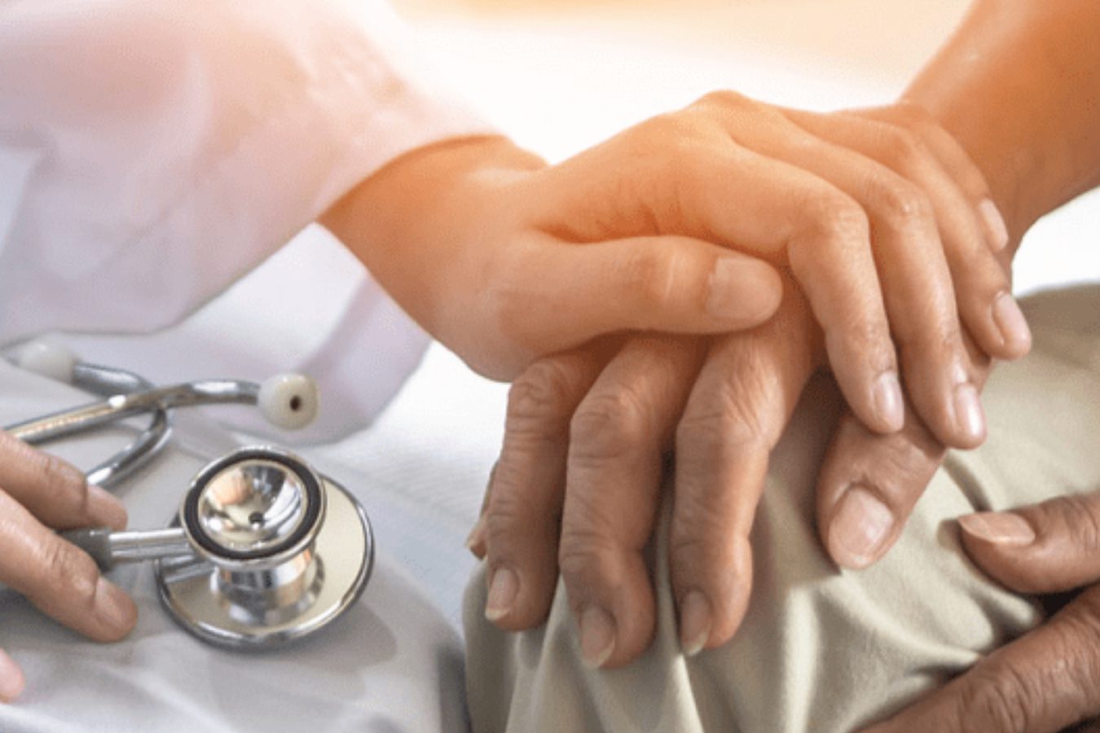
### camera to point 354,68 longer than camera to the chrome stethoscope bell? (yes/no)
Yes.

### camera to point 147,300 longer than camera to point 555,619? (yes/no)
Yes.

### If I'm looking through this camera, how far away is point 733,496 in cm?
Approximately 33.5 cm.

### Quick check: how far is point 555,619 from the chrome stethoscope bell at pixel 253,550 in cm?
Approximately 6.1 cm.

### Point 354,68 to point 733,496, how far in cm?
Approximately 19.3 cm.

